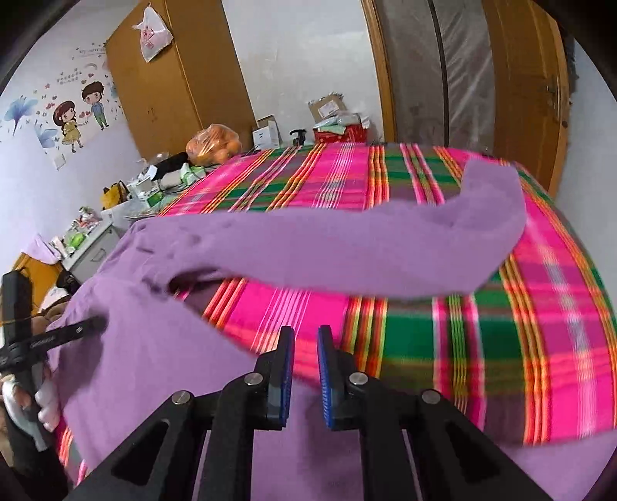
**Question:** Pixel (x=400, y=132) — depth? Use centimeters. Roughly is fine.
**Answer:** Approximately 143 centimeters.

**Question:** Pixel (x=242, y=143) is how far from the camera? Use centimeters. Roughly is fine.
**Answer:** Maybe 145 centimeters.

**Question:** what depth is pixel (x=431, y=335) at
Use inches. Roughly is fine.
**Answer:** 6 inches from the camera.

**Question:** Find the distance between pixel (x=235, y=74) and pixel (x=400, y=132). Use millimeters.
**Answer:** That's roughly 1255 millimeters.

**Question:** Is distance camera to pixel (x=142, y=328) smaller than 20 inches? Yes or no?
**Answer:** Yes.

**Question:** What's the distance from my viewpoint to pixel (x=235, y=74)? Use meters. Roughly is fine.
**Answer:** It's 1.18 meters away.

